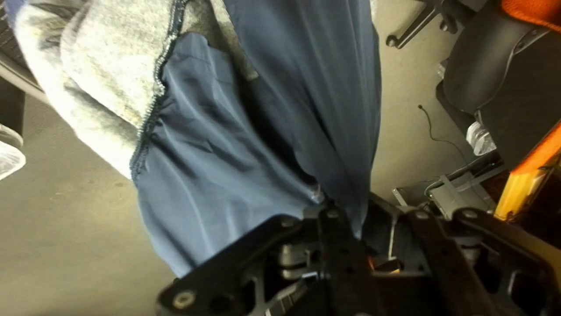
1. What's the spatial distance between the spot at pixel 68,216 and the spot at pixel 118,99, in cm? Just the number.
251.8
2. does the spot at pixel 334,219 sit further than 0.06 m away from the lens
Yep.
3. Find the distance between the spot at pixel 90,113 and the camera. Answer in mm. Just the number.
193
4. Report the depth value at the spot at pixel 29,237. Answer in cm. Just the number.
227.8
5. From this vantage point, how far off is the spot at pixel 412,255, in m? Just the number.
0.095
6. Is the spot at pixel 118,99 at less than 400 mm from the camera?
Yep.
